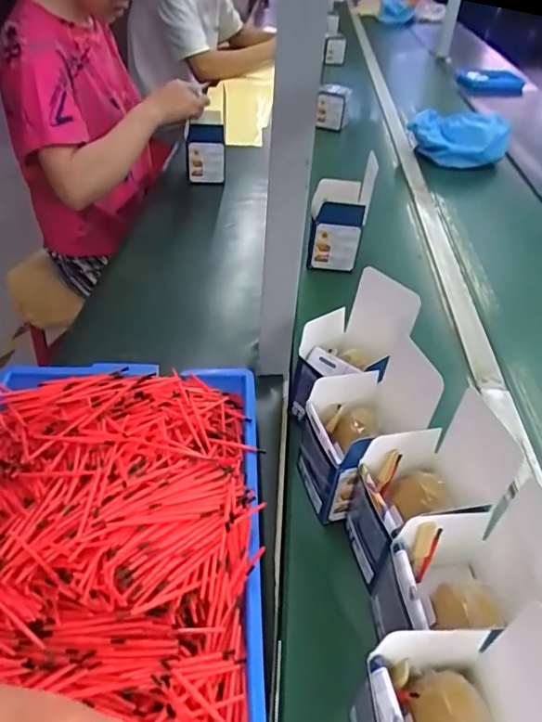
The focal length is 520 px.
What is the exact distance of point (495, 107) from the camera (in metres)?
1.91

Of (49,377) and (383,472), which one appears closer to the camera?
(383,472)

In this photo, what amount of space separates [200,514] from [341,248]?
58.8 centimetres

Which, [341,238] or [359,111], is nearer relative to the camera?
[341,238]

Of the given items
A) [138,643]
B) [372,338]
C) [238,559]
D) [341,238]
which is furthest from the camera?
[341,238]

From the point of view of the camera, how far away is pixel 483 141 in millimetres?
1263

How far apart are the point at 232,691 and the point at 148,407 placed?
272mm

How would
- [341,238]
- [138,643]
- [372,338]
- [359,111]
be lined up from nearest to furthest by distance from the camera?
[138,643] < [372,338] < [341,238] < [359,111]

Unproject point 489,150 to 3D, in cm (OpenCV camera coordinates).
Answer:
(52.9, -50.9, 126.1)

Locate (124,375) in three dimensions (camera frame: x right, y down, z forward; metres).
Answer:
(-0.169, 0.017, 0.601)

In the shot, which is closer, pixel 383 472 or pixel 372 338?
pixel 383 472

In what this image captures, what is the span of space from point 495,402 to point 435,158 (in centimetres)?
85.1

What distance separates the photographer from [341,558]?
55.0 cm

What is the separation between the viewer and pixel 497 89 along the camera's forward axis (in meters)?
1.90

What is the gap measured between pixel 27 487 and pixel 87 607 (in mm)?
129

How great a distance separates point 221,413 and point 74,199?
30.36 inches

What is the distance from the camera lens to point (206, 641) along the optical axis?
39.6cm

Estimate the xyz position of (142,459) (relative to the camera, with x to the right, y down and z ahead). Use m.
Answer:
(-0.117, 0.090, 0.474)

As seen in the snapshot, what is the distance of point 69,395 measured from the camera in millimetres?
554

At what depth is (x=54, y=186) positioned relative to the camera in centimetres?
107.1

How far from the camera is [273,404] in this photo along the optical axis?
65.9 cm

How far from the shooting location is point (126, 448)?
481 mm

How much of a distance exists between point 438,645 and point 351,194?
71.3 centimetres
